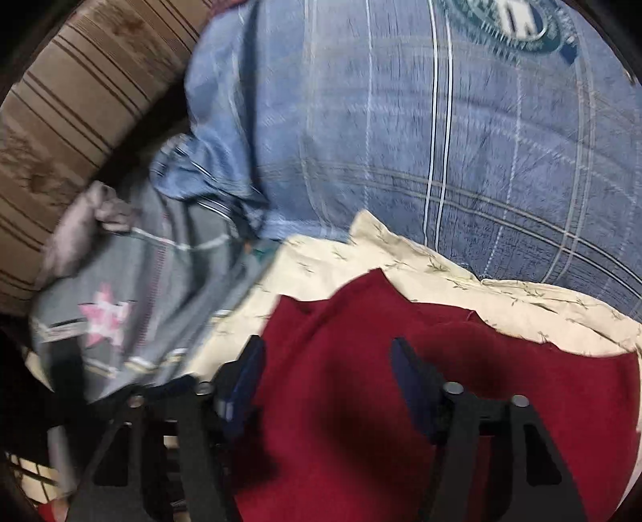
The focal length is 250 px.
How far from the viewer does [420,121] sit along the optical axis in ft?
0.630

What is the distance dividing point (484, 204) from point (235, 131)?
1.073 feet

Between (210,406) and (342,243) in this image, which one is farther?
(342,243)

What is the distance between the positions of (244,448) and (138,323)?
0.760ft

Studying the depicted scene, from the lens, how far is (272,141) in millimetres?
294

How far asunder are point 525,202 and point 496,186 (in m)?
0.033

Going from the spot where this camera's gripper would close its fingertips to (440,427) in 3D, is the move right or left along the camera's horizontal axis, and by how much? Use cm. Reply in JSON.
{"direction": "right", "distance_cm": 3.5}

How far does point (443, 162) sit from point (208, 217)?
1.036 ft

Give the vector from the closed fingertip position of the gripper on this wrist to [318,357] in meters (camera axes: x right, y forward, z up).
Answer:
(-0.007, 0.050, -0.026)

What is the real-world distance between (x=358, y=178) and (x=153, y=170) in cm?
34.1

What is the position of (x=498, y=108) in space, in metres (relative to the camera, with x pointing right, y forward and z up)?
(0.156, 0.144, 0.151)

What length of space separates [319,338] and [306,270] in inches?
4.40

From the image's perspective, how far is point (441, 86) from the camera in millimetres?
163

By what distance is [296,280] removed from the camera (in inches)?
11.02

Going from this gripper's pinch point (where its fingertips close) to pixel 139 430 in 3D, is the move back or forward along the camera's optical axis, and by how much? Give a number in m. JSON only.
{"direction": "back", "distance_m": 0.080}

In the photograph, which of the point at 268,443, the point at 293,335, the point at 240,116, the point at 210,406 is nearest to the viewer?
the point at 210,406

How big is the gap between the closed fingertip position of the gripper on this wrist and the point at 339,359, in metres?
0.055

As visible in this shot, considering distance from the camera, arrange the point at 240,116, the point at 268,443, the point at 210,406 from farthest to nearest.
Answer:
the point at 240,116 → the point at 268,443 → the point at 210,406

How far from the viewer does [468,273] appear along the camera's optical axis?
23.9cm

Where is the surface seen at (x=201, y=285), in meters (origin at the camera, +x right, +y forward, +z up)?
(-0.178, 0.322, -0.014)

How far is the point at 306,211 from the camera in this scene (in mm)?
325

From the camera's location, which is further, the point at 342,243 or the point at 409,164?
the point at 342,243

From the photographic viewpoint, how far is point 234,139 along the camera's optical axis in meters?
0.300

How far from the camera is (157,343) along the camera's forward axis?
9.86 inches

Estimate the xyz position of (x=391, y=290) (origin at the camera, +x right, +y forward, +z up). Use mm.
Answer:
(60, 221, -14)

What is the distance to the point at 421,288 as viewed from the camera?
23.3 cm
